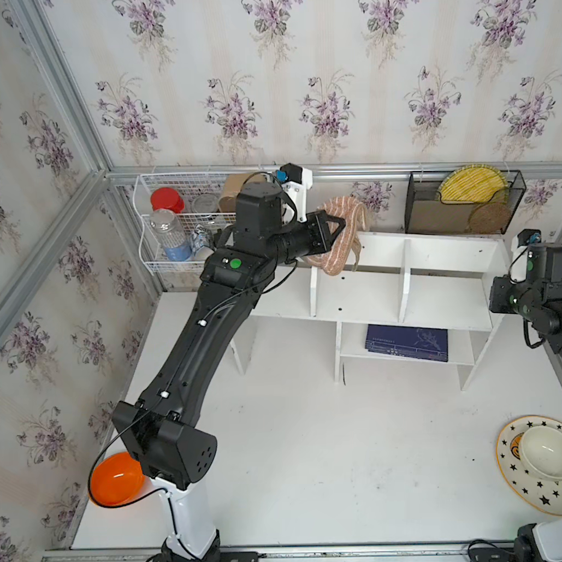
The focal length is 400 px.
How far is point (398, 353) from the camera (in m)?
0.917
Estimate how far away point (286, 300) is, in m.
0.876
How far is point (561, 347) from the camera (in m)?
0.540
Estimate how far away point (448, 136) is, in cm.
94.0
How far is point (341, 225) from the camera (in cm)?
71.2
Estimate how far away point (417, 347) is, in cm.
91.1
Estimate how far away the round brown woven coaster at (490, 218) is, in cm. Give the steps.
Edges: (468, 218), (511, 218)
Actual size ~ 10.6 cm
Apparent size = 511 - 468 = 43 px
Distance from the camera = focal length * actual size / apparent size = 400 * 10.6 / 43 = 98.6 cm
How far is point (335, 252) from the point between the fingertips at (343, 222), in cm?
6.3
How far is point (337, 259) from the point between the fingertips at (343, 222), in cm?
7.3
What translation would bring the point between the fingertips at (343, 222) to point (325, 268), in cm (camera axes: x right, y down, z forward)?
-3.2, 8.3, -0.1
